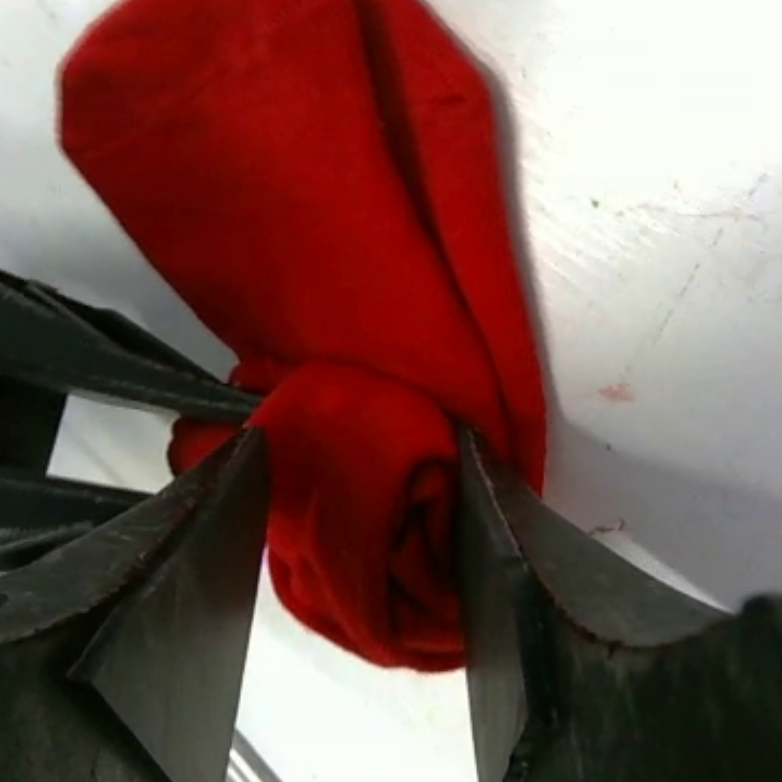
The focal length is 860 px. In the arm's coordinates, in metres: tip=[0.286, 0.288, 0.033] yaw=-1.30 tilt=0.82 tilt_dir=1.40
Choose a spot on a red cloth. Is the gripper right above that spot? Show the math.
Red cloth: at (276, 120)
Going straight down, the gripper lands at: (435, 401)
Offset right in the picture: about -0.016 m
Offset up in the picture: about 0.054 m
Picture right, in the arm's axes = (cos(yaw), sin(yaw)) = (cos(-1.30), sin(-1.30)) = (0.267, -0.964)
Picture up, in the arm's axes = (-sin(yaw), cos(yaw)) = (0.964, 0.267)
Move = offset right * picture right + offset up * picture up = -0.016 * (0.267, -0.964) + 0.054 * (0.964, 0.267) = (0.048, 0.030) m
Goal = tip + move = (0.286, 0.288) + (0.048, 0.030) = (0.334, 0.318) m
Length of the move = sqrt(0.048^2 + 0.030^2) = 0.057 m
Lined up (within 0.02 m)? 0.057 >= 0.02, so no
